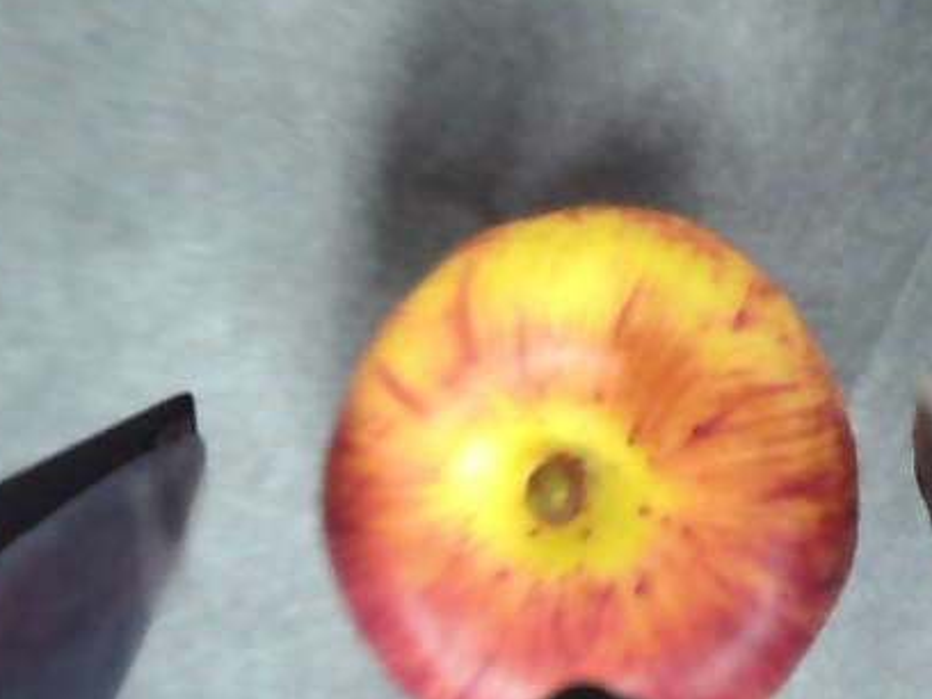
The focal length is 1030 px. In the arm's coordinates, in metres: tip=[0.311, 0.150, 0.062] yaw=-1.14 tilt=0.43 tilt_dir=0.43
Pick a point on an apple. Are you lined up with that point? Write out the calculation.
Apple: at (588, 480)
Where the gripper would land: (568, 423)
Gap right in the image: about 0.002 m
Gap up in the image: about -0.005 m
Image right, in the arm's axes = (cos(yaw), sin(yaw)) = (cos(-1.14), sin(-1.14)) = (0.418, -0.909)
Image up, in the arm's axes = (-sin(yaw), cos(yaw)) = (0.909, 0.418)
Move = gap right * image right + gap up * image up = 0.002 * (0.418, -0.909) + (-0.005) * (0.909, 0.418) = (-0.004, -0.004) m
Goal = tip + move = (0.311, 0.150) + (-0.004, -0.004) = (0.307, 0.146) m
Distance to move = sqrt((-0.004)^2 + (-0.004)^2) = 0.006 m
Lined up (within 0.02 m)? 0.006 < 0.02, so yes
